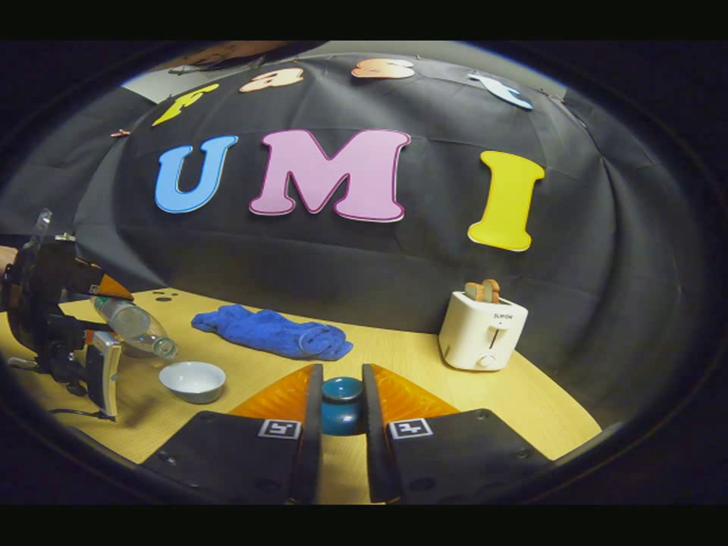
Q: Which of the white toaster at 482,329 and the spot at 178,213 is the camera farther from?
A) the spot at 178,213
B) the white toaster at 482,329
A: A
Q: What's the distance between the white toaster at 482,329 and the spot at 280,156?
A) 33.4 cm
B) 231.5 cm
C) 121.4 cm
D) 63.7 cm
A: D
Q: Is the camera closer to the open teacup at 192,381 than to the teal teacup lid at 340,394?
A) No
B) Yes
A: A
